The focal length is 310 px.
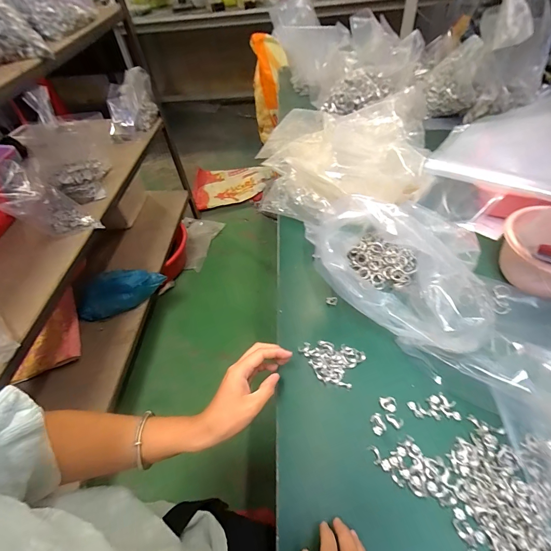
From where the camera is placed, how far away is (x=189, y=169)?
6.718 feet

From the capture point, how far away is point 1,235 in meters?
0.840

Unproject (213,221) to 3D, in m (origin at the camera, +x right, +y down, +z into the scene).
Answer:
(-0.348, -0.301, 1.755)

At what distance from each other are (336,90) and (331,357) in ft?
2.656

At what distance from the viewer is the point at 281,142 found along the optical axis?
841mm

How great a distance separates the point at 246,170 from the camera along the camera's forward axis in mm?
1940

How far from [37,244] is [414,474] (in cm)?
99.5

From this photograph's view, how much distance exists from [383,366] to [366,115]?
24.89 inches

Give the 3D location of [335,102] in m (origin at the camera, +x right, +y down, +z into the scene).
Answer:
(0.174, -0.498, 0.902)

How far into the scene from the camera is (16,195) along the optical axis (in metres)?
0.759

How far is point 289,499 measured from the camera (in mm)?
345

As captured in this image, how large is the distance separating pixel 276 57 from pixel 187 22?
100.3 centimetres

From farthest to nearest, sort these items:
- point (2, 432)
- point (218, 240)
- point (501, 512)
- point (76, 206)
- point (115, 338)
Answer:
point (218, 240), point (115, 338), point (76, 206), point (501, 512), point (2, 432)

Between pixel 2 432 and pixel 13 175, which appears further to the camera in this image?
pixel 13 175

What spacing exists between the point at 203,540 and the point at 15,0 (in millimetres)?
1187

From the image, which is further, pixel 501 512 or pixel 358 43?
pixel 358 43

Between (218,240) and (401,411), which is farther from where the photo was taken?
(218,240)

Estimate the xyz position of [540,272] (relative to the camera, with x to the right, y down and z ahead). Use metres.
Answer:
(0.389, -0.005, 0.459)

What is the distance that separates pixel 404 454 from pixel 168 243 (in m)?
1.273

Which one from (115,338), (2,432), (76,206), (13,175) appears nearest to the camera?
(2,432)

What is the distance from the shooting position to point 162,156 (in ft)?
7.255

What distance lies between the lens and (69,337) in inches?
41.24

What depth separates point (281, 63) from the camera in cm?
125.9
